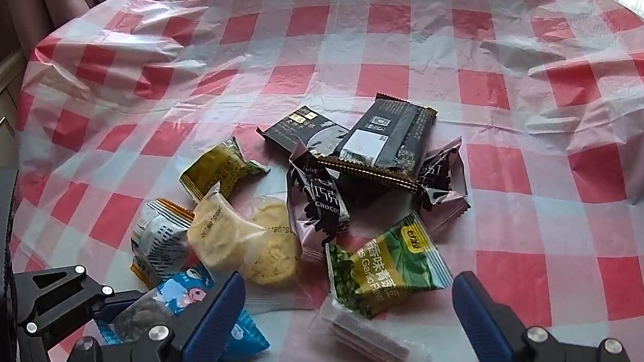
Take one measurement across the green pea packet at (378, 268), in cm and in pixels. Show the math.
Real span ≈ 6.7 cm
Opposite edges: (331, 288), (435, 246)
Span in pixels = √((435 - 331)² + (288 - 246)²) = 112 px
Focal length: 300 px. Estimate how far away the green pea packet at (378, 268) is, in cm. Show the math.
Depth = focal length × real span / span in pixels = 300 × 6.7 / 112 = 17.9 cm
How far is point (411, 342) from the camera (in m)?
0.15
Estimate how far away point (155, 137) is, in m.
0.29
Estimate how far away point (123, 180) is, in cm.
24.7
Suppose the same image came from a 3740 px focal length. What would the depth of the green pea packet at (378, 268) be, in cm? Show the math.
Depth = focal length × real span / span in pixels = 3740 × 6.7 / 112 = 223.7 cm
